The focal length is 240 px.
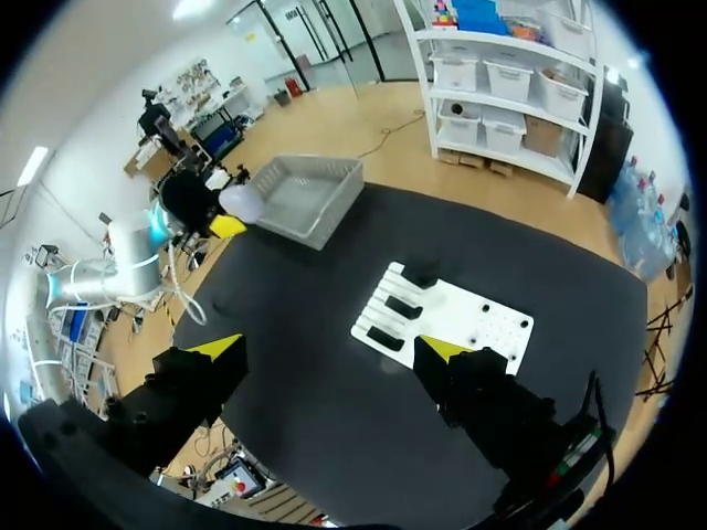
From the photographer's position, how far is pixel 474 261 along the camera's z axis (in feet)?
1.265

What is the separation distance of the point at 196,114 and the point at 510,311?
4.409 metres

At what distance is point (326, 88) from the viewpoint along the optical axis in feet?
10.957

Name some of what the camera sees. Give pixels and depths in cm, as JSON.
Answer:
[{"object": "board", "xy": [442, 317], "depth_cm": 35.3}, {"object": "box", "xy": [304, 193], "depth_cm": 66.0}, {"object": "held case", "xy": [241, 202], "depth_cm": 21.9}]

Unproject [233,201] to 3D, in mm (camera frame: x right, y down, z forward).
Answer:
(-109, -58, 220)

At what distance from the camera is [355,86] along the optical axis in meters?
2.958

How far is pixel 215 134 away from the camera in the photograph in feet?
9.806

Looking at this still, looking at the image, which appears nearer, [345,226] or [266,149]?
[345,226]

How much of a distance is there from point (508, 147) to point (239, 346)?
68.68 inches

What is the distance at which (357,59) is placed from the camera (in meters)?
2.557

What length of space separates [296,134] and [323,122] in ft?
1.210

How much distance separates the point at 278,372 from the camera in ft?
1.337

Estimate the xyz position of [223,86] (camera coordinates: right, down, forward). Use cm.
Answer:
(-208.6, -309.9, 300.0)

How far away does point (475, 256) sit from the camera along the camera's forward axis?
38.9cm

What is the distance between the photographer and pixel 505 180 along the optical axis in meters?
1.278

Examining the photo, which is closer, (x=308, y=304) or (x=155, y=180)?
(x=308, y=304)

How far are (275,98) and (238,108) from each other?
0.732 metres

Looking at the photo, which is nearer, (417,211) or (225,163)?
(417,211)
